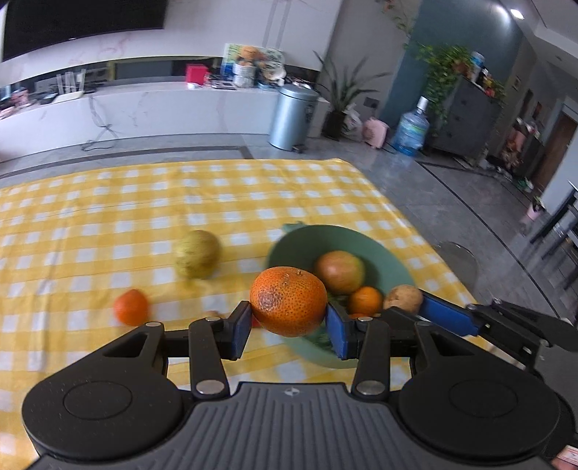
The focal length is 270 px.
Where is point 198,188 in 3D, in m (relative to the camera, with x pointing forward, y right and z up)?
(0.497, -0.173, 0.089)

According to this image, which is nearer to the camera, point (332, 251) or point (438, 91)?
point (332, 251)

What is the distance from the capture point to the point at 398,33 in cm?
174.6

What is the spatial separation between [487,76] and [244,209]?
347.1cm

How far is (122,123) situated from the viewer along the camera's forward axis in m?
1.331

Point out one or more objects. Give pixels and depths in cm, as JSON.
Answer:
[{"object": "green bowl", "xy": [396, 264], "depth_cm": 35.0}, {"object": "yellow checked tablecloth", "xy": [89, 225], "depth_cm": 36.3}, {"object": "spotted orange tangerine", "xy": [288, 300], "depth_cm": 13.4}, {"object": "reddish apple", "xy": [340, 272], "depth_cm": 33.9}, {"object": "yellow-green pear", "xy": [197, 253], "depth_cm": 31.3}]

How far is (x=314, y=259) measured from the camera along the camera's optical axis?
38.0cm

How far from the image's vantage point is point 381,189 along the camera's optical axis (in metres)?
1.608

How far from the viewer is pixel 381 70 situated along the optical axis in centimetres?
198.4

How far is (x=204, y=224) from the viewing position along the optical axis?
0.431m

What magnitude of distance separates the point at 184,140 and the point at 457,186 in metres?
2.252

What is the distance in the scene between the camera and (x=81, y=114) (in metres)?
1.151

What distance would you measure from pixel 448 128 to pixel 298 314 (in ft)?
9.673

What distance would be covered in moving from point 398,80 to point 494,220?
4.966 ft

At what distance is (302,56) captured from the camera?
170.5 cm

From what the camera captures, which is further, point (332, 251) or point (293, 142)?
point (293, 142)

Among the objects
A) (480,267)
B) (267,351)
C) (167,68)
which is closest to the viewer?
(267,351)

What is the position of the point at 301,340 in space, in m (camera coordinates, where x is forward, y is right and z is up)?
(0.233, 0.011, -0.095)
